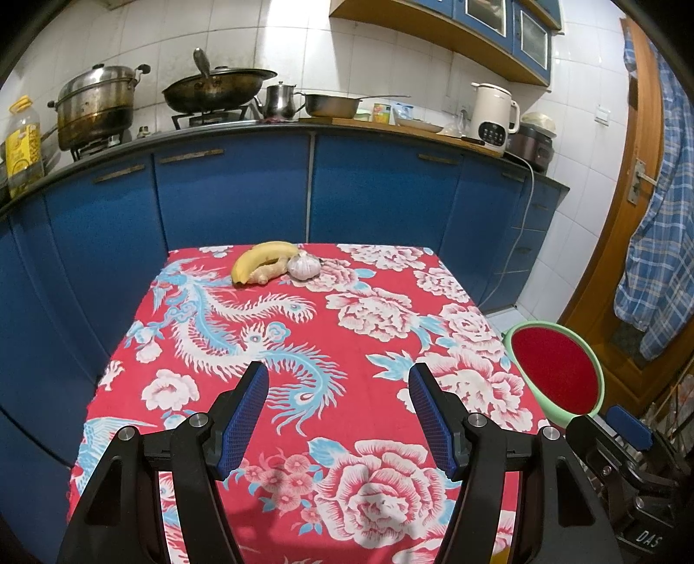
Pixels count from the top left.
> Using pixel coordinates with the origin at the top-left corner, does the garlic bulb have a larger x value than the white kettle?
no
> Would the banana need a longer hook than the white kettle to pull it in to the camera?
no
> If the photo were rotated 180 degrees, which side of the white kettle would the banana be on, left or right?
right
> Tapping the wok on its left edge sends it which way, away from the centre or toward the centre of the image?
toward the centre
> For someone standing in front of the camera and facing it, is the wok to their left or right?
right
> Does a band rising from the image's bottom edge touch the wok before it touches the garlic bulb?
no
